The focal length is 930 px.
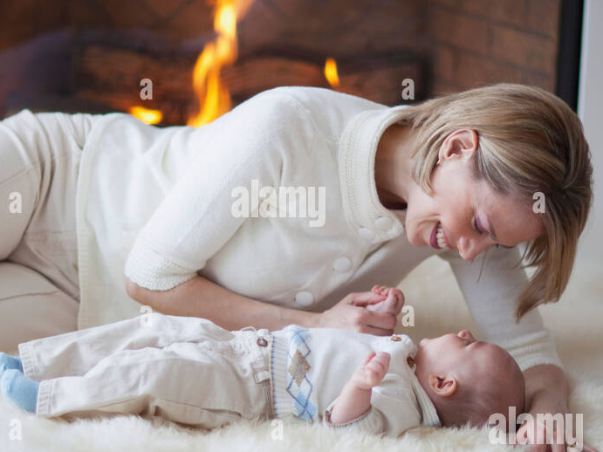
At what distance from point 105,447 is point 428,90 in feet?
5.84

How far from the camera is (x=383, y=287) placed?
140cm

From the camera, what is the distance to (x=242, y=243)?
4.53 ft

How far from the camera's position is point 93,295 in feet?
4.85

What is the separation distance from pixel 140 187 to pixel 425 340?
52cm

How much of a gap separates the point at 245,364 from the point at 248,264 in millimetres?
205

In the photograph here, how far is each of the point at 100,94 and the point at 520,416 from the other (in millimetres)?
1688

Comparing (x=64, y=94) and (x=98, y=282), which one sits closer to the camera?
(x=98, y=282)

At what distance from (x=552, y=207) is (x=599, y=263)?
4.00ft

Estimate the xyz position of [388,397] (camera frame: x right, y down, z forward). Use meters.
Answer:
(0.11, 0.22, 1.16)

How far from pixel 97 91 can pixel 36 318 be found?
1.22 meters

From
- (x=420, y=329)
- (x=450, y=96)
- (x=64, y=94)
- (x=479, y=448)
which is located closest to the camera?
(x=479, y=448)

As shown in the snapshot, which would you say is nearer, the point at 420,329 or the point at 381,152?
the point at 381,152

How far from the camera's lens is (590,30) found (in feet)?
7.87

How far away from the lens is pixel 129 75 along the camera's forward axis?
257cm

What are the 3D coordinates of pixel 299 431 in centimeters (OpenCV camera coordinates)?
(0, 25, 113)

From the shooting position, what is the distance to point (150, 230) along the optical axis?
4.36 feet

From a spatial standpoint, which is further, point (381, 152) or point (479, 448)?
point (381, 152)

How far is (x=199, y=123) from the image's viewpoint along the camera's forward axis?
2.59 metres

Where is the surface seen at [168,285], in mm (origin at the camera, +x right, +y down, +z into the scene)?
(-193, 87, 1342)

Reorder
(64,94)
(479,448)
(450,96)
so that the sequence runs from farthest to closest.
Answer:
(64,94), (450,96), (479,448)

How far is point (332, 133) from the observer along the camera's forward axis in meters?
1.39

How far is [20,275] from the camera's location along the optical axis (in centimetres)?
150
